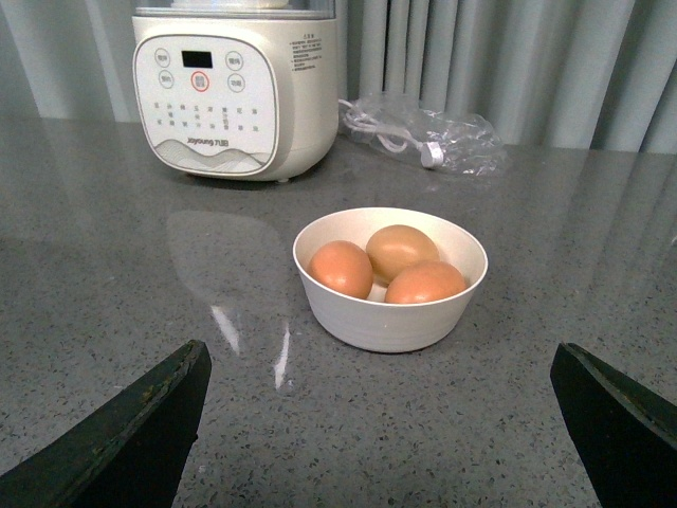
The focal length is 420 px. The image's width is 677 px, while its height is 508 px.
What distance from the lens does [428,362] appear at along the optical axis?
246 mm

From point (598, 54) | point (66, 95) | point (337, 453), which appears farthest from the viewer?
point (66, 95)

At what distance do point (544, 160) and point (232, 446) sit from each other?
1.871 feet

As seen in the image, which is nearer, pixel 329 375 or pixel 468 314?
pixel 329 375

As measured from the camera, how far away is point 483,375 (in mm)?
238

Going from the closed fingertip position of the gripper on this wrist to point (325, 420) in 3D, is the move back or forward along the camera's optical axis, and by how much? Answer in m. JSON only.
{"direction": "forward", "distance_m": 0.109}

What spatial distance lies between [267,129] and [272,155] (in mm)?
26

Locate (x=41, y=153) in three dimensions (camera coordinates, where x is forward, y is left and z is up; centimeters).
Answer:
(57.5, 41.1, 14.5)

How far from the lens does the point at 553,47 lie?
1.987ft

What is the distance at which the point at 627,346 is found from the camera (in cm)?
26.1

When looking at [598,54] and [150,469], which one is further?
[598,54]

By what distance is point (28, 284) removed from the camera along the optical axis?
30.6 cm

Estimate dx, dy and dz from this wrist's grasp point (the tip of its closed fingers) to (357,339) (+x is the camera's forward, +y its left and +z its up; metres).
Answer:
(0.143, -0.002, -0.024)

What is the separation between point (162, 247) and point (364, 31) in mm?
446

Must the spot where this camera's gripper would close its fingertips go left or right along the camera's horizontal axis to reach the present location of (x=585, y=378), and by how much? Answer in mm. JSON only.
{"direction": "right", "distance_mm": 44}

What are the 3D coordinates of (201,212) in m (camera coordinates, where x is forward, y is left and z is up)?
(0.417, 0.137, 0.047)

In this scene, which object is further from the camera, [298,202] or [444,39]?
[444,39]

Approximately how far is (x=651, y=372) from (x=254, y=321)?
241 mm

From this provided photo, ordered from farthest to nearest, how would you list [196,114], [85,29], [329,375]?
[85,29]
[196,114]
[329,375]

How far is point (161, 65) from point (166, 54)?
1.2 cm

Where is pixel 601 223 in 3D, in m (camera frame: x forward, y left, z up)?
(0.417, -0.261, 0.035)

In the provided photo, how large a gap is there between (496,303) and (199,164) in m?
0.325

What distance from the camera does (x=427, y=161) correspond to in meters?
0.535

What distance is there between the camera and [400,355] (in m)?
0.251

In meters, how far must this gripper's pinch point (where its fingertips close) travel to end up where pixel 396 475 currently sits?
0.114

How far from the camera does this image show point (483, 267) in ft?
0.813

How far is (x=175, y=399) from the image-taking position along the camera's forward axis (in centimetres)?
8.2
